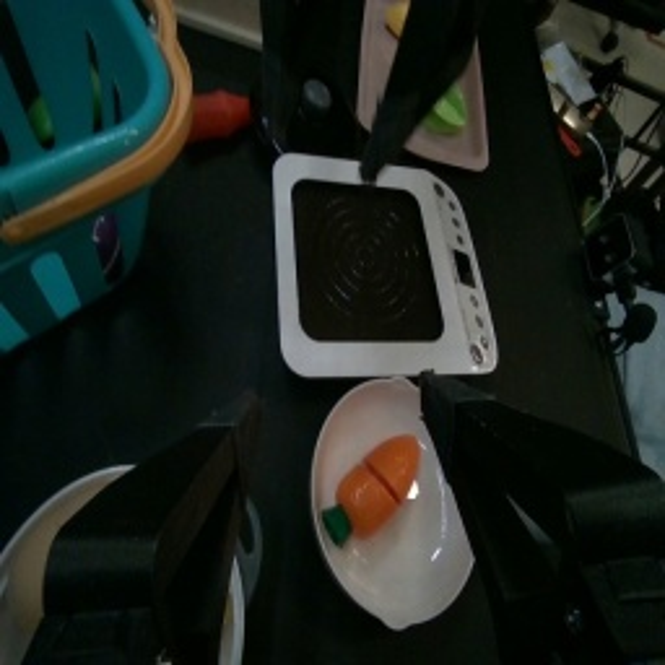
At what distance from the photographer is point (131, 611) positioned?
6.9 centimetres

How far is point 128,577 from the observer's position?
0.225 feet

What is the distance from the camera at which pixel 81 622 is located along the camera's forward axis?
0.224 feet

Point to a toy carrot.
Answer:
(383, 487)

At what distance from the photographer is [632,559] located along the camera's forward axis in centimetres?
7.2

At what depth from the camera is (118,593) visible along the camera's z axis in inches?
2.69

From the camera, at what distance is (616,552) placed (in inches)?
2.82

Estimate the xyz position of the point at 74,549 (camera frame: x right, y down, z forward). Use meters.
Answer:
(-0.045, 0.028, 0.070)

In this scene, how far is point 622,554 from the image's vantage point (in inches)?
2.82

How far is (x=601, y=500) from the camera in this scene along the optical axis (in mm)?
72
